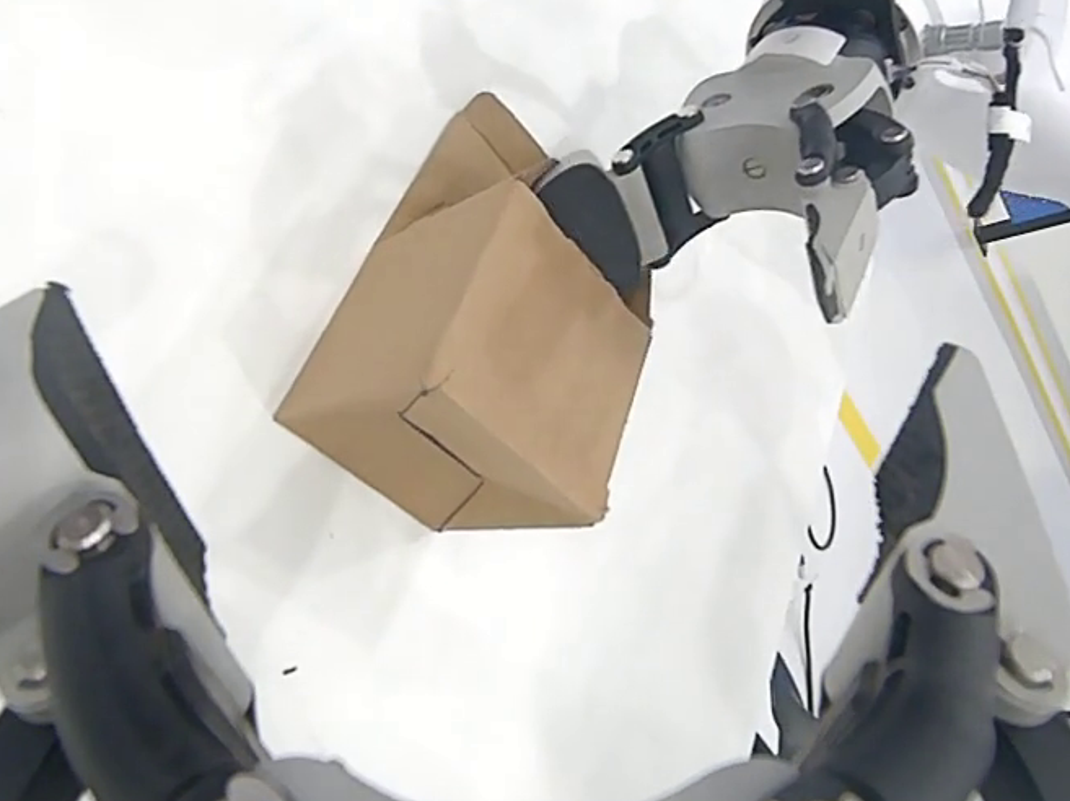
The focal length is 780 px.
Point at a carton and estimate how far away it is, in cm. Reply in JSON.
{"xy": [499, 437], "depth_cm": 22.6}
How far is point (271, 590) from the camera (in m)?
0.242
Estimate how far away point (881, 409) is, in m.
2.216
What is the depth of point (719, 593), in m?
0.435
